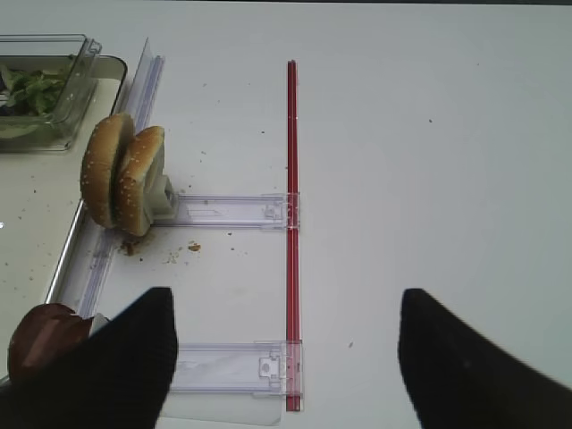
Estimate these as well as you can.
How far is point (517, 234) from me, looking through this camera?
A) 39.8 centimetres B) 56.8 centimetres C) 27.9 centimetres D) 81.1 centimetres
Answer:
A
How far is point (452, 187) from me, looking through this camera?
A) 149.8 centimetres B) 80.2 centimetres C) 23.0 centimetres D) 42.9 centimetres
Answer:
D
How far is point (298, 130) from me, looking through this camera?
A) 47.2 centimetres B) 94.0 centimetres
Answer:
A
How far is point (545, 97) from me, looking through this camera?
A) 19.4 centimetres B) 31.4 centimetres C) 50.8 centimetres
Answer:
C
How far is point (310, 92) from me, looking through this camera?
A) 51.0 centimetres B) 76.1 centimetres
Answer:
A
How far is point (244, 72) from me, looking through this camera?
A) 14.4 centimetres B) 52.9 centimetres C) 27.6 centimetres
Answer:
B
